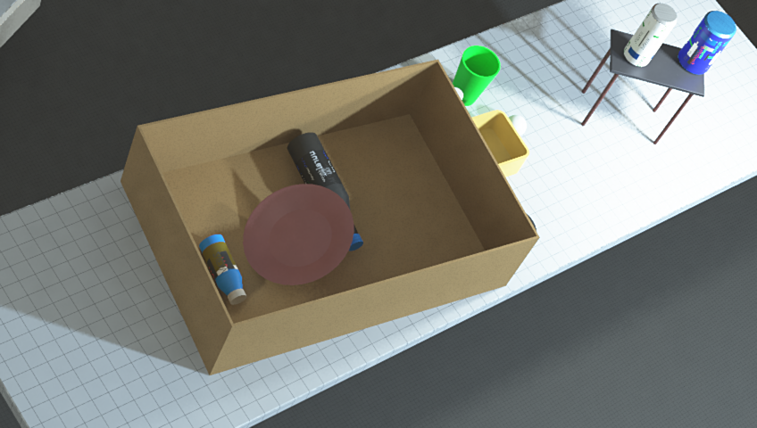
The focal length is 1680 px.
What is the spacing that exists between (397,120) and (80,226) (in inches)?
26.28

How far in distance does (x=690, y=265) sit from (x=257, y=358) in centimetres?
153.7

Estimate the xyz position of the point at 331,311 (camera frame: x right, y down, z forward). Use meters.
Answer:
(-0.078, 0.162, 2.784)

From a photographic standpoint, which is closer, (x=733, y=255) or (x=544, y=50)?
(x=544, y=50)

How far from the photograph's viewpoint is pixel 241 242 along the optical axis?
2.940 m

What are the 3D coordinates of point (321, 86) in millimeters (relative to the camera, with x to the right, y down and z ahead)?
(-100, -225, 2966)

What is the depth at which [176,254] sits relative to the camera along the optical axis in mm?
2786

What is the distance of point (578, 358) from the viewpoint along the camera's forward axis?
3.774 m

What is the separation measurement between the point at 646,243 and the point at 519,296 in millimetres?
392

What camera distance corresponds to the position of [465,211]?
10.226 feet

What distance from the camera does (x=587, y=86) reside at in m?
3.362

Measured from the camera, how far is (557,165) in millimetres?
3257

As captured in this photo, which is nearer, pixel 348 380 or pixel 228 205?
pixel 228 205

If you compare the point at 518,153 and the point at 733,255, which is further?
the point at 733,255

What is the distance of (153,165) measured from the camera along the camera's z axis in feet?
9.133

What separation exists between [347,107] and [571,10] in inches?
26.22

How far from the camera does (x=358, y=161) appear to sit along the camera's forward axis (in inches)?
122.58
